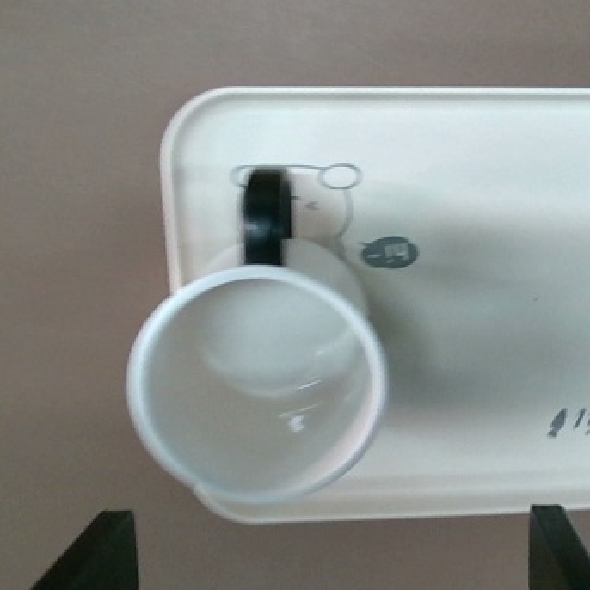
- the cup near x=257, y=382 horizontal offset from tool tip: Left: 5.1 centimetres
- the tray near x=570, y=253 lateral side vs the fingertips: Right
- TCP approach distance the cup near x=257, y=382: 17.1 centimetres
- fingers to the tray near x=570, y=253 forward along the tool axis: 17.4 centimetres
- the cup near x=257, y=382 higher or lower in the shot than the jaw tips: Higher
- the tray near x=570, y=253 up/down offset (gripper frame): Up: 5.6 centimetres
